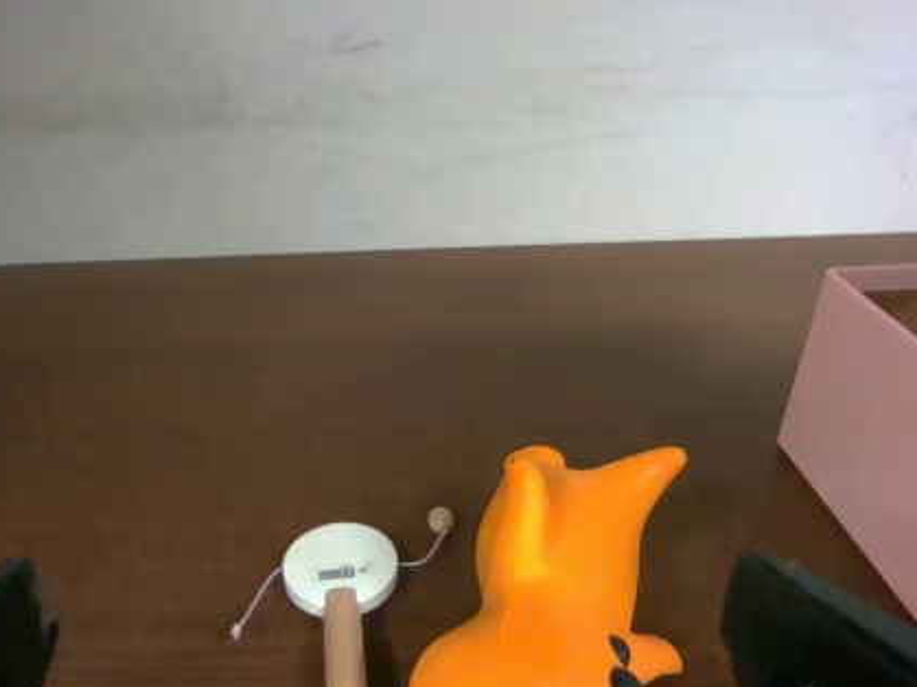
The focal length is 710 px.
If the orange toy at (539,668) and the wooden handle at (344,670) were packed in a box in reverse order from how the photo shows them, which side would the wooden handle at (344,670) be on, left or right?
right
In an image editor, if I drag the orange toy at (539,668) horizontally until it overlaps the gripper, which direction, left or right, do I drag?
left
